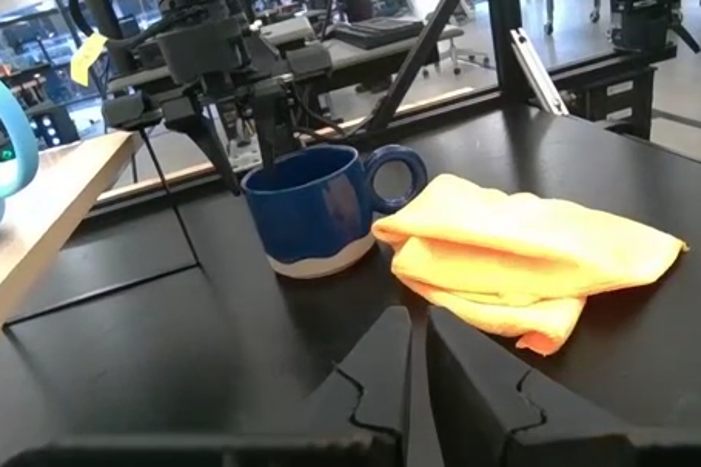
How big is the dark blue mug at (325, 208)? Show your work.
Physical size ≈ 15.6 cm
Opposite edges: (260, 232), (426, 171)
Size in pixels = √((426 − 260)² + (232 − 171)²) = 177 px
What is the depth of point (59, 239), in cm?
25.3
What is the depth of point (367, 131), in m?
0.732
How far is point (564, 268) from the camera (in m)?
0.310
